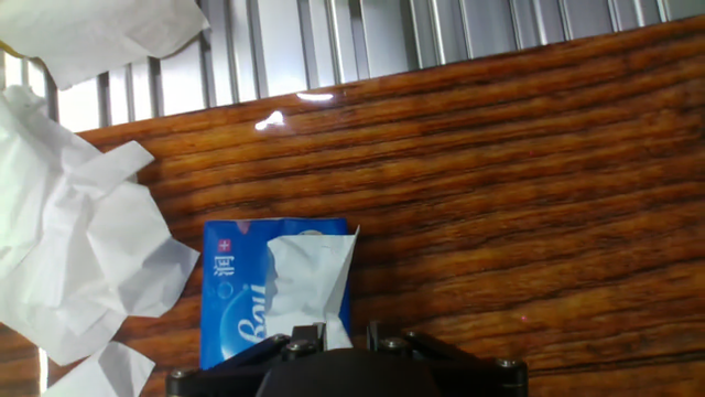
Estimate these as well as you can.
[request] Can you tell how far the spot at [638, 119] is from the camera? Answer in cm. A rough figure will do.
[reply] 38
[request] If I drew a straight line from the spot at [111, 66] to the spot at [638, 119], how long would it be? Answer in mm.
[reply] 402
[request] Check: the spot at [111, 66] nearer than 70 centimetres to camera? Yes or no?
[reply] Yes
